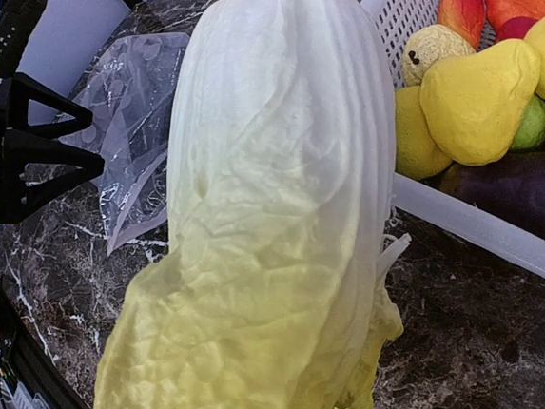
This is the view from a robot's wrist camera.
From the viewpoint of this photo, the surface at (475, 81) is 6.1 inches away.
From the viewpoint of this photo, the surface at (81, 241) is 15.2 inches away.
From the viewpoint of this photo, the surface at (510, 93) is 5.7 inches away.
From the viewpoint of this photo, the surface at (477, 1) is 9.8 inches away.
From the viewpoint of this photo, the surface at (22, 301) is 15.6 inches away.
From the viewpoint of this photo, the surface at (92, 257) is 14.4 inches away.
